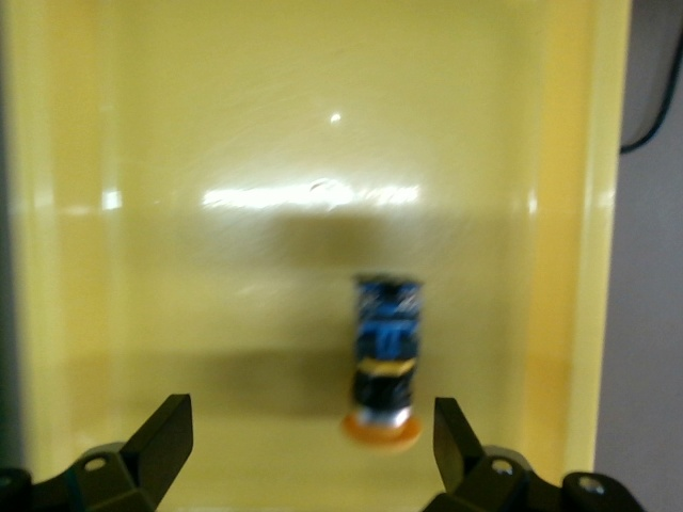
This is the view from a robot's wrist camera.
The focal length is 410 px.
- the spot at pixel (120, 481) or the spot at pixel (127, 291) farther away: The spot at pixel (127, 291).
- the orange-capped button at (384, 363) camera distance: 0.173 meters.
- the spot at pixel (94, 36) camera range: 0.194 meters.
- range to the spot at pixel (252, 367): 0.215 meters.
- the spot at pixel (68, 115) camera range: 0.186 meters.
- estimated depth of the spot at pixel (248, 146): 0.205 meters.
